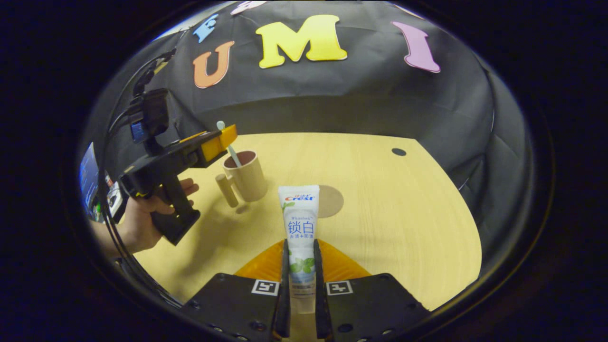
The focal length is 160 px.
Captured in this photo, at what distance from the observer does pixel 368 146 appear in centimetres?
46.0

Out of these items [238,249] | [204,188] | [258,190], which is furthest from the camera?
[204,188]

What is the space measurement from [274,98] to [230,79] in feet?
0.854

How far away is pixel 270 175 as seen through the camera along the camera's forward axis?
1.212 ft

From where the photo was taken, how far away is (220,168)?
417mm

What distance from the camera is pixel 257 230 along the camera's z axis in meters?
0.240

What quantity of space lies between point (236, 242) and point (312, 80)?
58.6cm

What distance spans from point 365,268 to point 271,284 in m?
0.169

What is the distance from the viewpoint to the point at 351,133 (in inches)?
21.54

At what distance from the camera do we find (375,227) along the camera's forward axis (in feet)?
0.738

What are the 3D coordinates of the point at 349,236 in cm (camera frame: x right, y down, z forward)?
(7.1, 10.9, 21.7)

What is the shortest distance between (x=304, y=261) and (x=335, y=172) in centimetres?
27.1

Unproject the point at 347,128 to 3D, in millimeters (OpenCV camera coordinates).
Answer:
(163, -203, 537)

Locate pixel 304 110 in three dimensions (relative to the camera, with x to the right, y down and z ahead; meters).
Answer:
(-0.002, -0.271, 0.519)

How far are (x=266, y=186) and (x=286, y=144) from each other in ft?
0.783

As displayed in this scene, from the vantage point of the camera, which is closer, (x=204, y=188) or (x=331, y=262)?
(x=331, y=262)

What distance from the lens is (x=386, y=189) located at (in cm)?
29.3

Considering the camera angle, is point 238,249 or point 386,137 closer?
point 238,249

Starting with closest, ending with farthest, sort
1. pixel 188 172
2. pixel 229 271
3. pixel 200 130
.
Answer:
pixel 229 271
pixel 188 172
pixel 200 130

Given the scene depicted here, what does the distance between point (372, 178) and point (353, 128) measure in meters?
0.294

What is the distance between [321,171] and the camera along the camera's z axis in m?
0.365

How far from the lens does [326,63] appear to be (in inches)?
15.72

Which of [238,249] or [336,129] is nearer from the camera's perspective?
[238,249]
